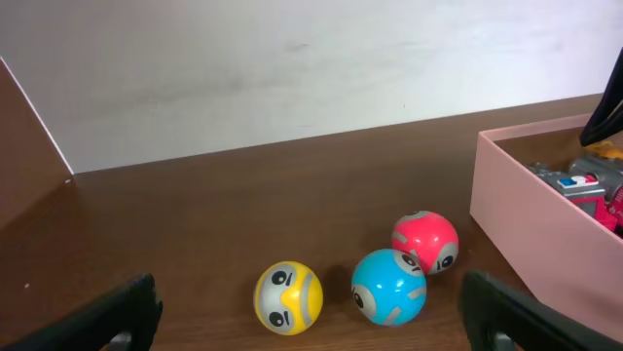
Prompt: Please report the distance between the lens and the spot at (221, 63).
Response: around 56.7 cm

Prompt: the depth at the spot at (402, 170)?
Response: around 46.7 cm

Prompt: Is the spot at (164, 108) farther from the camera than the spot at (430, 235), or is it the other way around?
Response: the spot at (164, 108)

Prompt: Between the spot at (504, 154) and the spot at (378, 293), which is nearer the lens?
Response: the spot at (378, 293)

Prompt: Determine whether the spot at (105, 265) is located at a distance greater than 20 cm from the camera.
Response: yes

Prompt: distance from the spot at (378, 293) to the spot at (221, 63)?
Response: around 49.0 cm

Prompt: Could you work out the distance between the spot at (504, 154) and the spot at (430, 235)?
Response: around 9.6 cm

